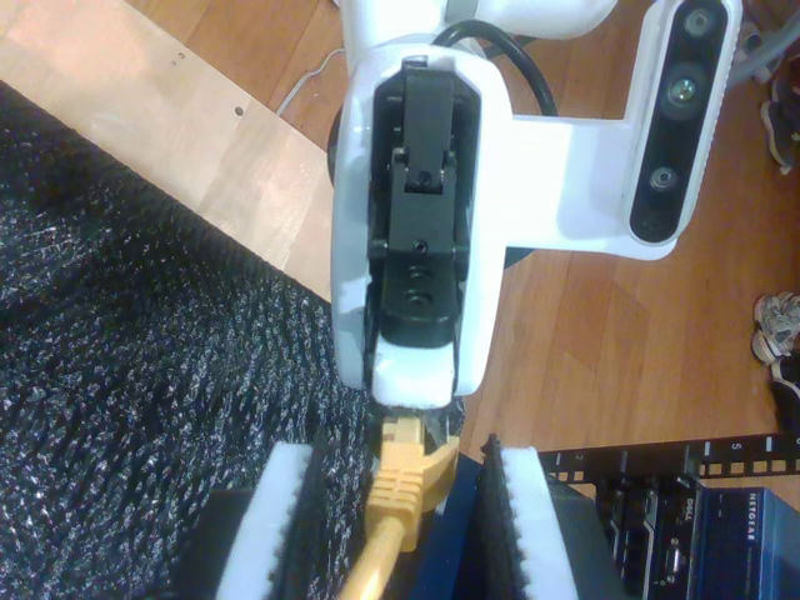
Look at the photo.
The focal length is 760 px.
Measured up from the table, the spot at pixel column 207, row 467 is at 79 millimetres.
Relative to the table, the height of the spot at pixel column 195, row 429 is 82 millimetres.
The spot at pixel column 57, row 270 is 90 millimetres above the table.
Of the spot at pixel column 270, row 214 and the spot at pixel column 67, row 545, the spot at pixel column 270, row 214 is lower.
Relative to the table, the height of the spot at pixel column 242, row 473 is 80 millimetres.
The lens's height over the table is 540 millimetres.
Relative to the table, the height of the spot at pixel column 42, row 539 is 73 millimetres.
